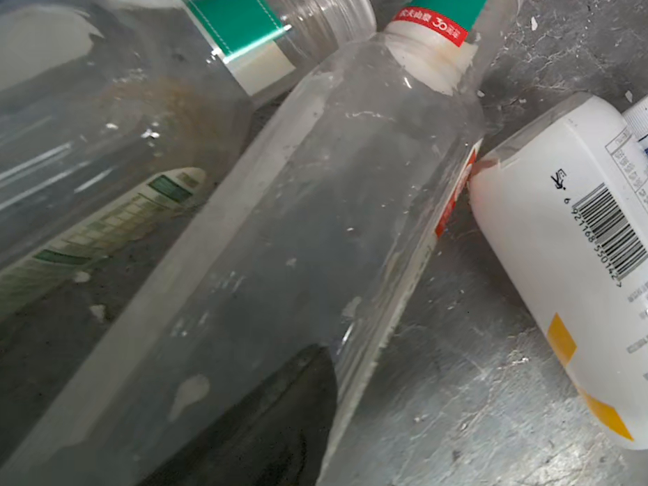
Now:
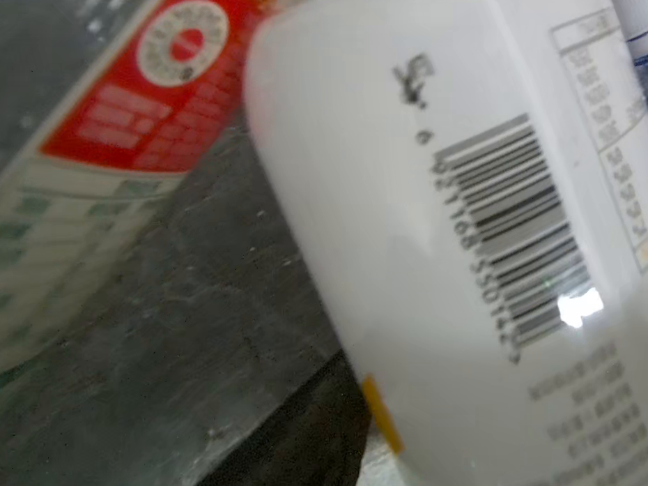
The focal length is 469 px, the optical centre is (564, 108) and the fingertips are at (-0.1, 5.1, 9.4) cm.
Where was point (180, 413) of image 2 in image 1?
[399, 409]
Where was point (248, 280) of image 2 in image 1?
[429, 320]
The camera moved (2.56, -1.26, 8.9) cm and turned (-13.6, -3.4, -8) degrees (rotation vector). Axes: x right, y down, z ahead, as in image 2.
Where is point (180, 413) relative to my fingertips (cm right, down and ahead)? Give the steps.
In image 1: (399, 409)
Lens distortion: small
Corrected for the turn = (399, 409) rotated by (13.6, 3.4, 8) degrees = (417, 247)
Parallax in x = 417 - 180 = 237 px
Pixels from centre = 417 - 564 = -147 px
Depth = (focal length * move right - pixels from centre * move ahead) / parallax = (469 * 2.56 - (-147) * 8.9) / 237 = (1200.64 - (-1308.3)) / 237 = 2508.94 / 237 = 10.6 cm
Right of the camera: about -8.7 cm
Down from the camera: about 6.5 cm
From the fingertips = (right, down, depth) - fingertips = (-8.7, 6.5, 10.6) - (-0.1, 5.1, 9.4) = (-8.6, 1.4, 1.2) cm
Is that point where the fingertips would close? no
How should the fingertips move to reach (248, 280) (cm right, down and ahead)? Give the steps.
In image 1: (429, 320)
Lens distortion: small
Corrected for the turn = (429, 320) rotated by (13.6, 3.4, 8) degrees = (448, 178)
Parallax in x = 448 - 248 = 200 px
Pixels from centre = 448 - 564 = -116 px
Depth = (focal length * move right - pixels from centre * move ahead) / parallax = (469 * 2.56 - (-116) * 8.9) / 200 = (1200.64 - (-1032.4)) / 200 = 2233.04 / 200 = 11.2 cm
Right of the camera: about -7.6 cm
Down from the camera: about 3.9 cm
From the fingertips = (right, down, depth) - fingertips = (-7.6, 3.9, 11.2) - (-0.1, 5.1, 9.4) = (-7.5, -1.2, 1.8) cm
Is that point where the fingertips would close? no
